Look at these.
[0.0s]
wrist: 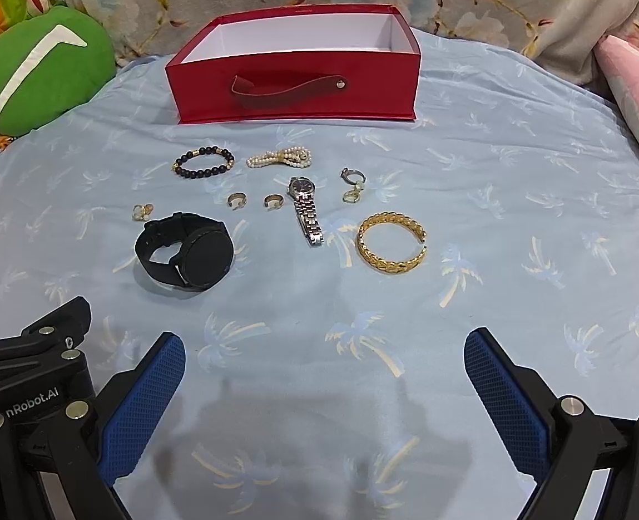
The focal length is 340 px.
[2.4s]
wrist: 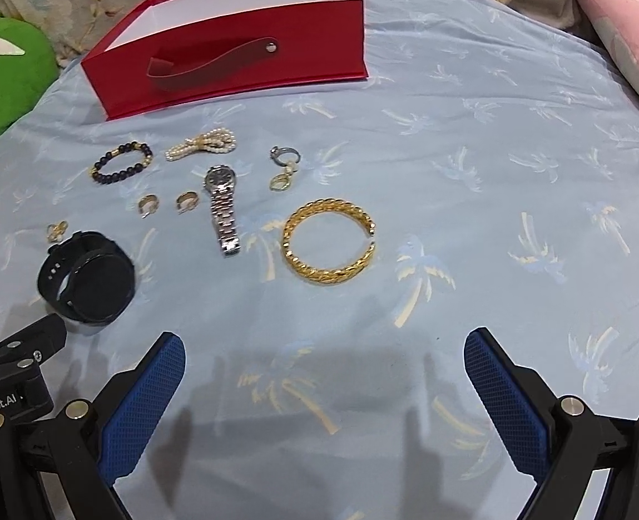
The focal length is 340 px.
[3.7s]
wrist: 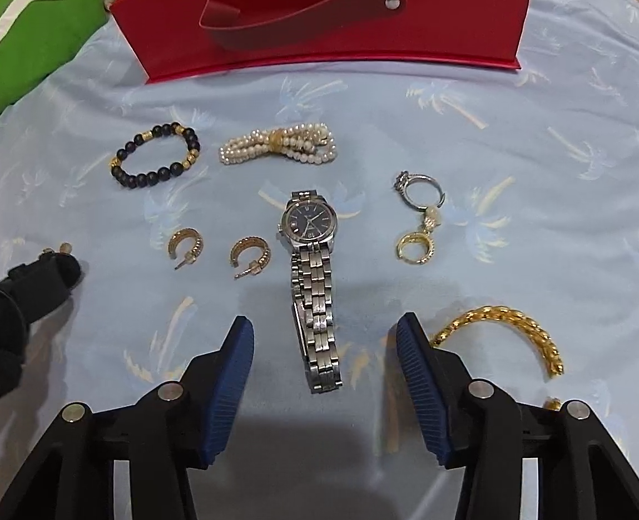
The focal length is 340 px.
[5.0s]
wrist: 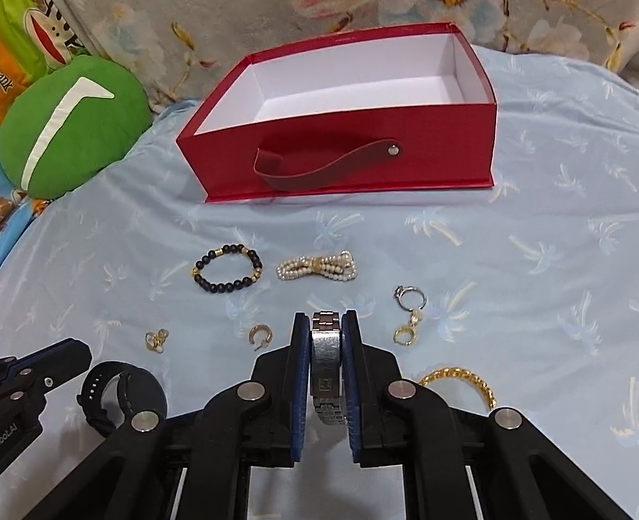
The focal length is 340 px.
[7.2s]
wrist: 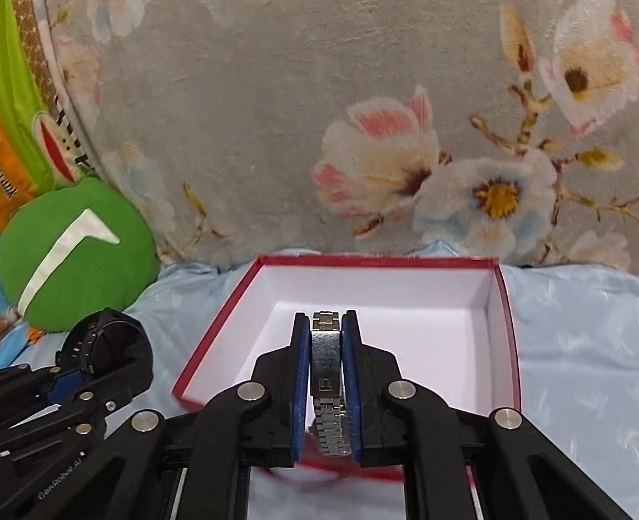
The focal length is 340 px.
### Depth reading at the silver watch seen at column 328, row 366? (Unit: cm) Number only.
11.0

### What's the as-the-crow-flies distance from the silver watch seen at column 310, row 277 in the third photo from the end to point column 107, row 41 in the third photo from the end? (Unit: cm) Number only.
49.0

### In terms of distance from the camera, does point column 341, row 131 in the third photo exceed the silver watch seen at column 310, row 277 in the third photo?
yes

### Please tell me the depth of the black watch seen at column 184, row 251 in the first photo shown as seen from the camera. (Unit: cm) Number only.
22.3

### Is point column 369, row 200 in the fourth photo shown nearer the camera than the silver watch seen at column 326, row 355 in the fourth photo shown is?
no

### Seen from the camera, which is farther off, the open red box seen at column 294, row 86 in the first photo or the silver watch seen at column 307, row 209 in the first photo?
open red box

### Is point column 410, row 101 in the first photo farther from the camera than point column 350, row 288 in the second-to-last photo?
yes

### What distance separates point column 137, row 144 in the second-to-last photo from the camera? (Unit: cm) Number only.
59.7

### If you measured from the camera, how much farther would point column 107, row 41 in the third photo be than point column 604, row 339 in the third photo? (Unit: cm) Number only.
24.6

